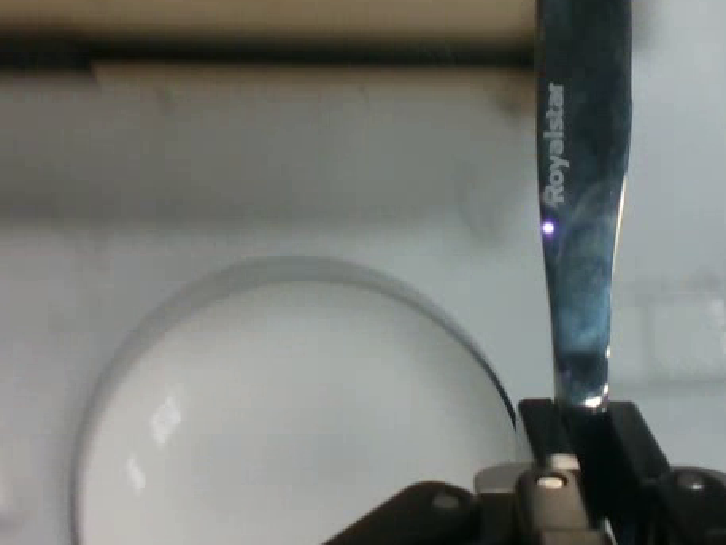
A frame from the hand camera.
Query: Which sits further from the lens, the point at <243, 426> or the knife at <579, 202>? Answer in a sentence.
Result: As for the knife at <579, 202> and the point at <243, 426>, the farther away is the point at <243, 426>.
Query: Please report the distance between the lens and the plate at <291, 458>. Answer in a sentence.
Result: The z-distance from the camera to the plate at <291, 458> is 40.3 centimeters.
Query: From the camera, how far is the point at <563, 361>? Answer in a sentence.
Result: The point at <563, 361> has a depth from the camera of 17.1 centimeters.
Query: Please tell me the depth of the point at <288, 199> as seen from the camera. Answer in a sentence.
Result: From the lens, the point at <288, 199> is about 42.6 centimeters away.
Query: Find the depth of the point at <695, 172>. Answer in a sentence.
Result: The point at <695, 172> appears at a camera distance of 41.6 centimeters.
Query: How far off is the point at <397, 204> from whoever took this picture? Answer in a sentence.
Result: Seen from the camera, the point at <397, 204> lies at a depth of 42.3 centimeters.
